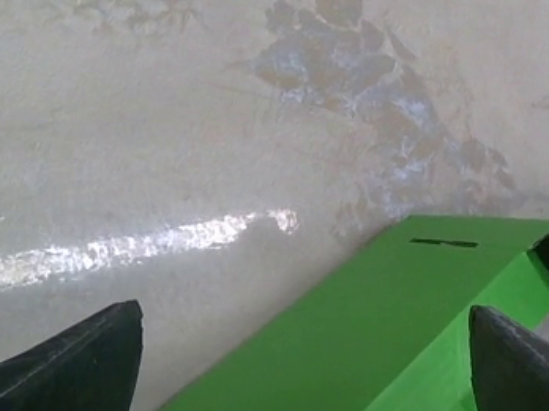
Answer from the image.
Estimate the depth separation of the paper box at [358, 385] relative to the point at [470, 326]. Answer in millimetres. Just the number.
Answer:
43
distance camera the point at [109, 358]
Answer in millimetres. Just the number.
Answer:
129
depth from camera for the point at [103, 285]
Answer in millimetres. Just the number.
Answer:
232
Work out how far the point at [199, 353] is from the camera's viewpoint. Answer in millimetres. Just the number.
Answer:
240
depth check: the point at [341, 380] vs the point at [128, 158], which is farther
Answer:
point at [128, 158]
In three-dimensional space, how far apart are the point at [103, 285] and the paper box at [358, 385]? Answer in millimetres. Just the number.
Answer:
103
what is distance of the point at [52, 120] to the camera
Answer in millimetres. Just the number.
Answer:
239
